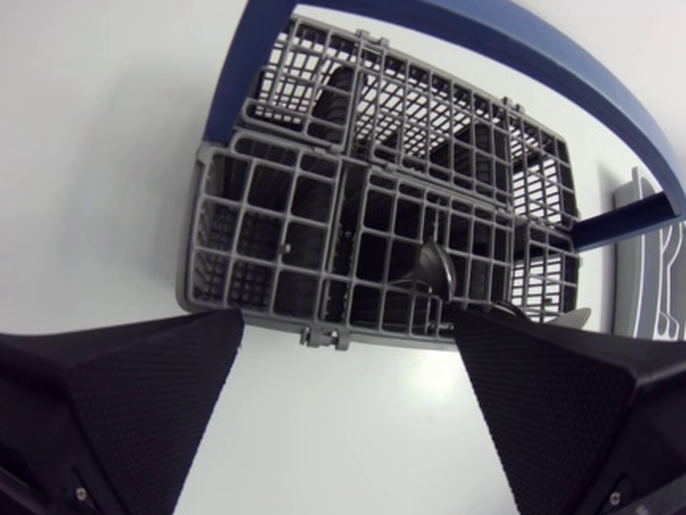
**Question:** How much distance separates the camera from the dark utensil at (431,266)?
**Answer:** 14.7 centimetres.

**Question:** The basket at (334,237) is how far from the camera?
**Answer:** 14.1 centimetres.

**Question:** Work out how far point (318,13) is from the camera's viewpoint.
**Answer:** 29.4 centimetres.

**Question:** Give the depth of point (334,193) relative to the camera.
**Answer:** 14.3 centimetres.

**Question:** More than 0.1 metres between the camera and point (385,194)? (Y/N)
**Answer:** Y.

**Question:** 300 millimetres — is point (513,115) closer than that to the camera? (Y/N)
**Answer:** Y.

